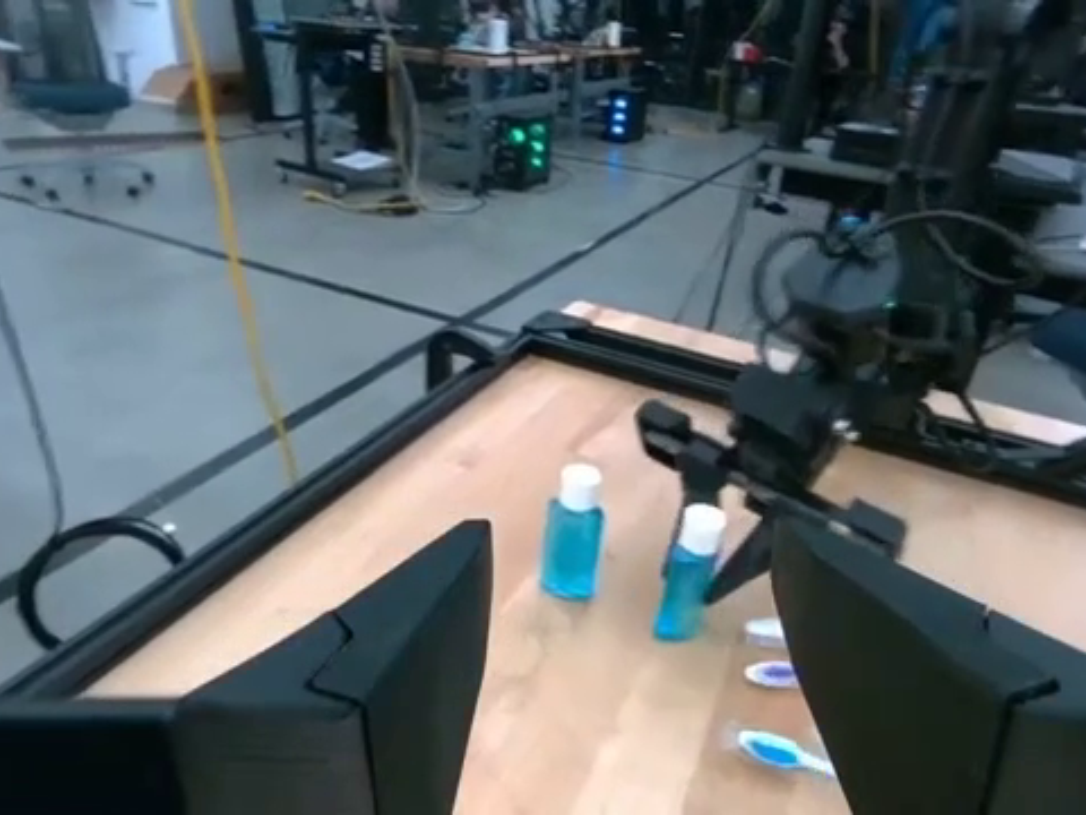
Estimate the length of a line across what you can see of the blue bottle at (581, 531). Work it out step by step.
Physical size ≈ 3.5 cm
Opposite edges: (545, 528), (601, 534)
Size in the image = √((601 − 545)² + (534 − 528)²) = 56 px
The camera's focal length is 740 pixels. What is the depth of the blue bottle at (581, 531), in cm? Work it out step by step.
Depth = focal length × physical size ÷ size in the image = 740 × 3.5 ÷ 56 = 46.2 cm
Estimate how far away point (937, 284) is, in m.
0.474
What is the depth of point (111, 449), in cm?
207.5
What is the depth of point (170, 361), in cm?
257.4
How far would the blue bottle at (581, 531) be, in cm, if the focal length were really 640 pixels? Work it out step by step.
Depth = focal length × physical size ÷ size in the image = 640 × 3.5 ÷ 56 = 40.0 cm
